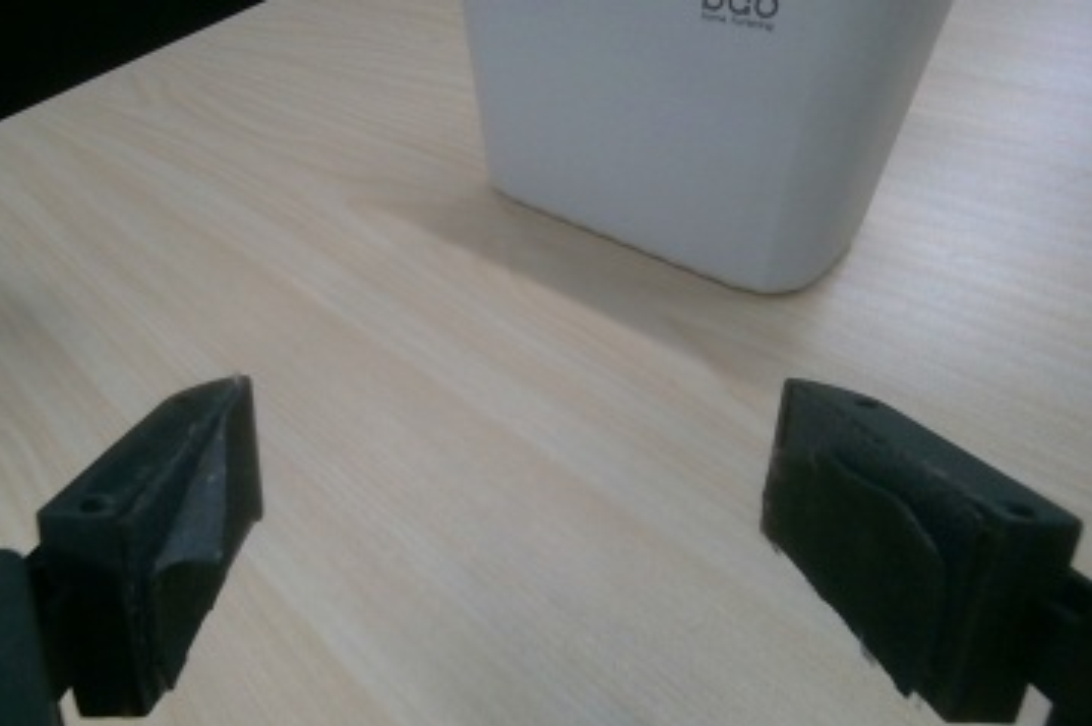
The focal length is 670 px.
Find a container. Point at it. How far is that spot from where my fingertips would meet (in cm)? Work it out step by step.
Where the fingertips would meet: at (502, 404), depth ≈ 11.2 cm
Container: at (690, 117), depth ≈ 19.6 cm
Forward = object depth - fingertip depth = 19.6 - 11.2 = 8.4 cm
Right of the fingertips ≈ 6.3 cm
Down from the fingertips ≈ -8.0 cm
Straight-line distance = sqrt(forward^2 + right^2 + down^2) = sqrt(8.4^2 + 6.3^2 + (-8.0)^2) = 13.2 cm
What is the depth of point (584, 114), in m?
0.226
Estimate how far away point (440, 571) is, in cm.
18.0
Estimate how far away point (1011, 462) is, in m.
0.176
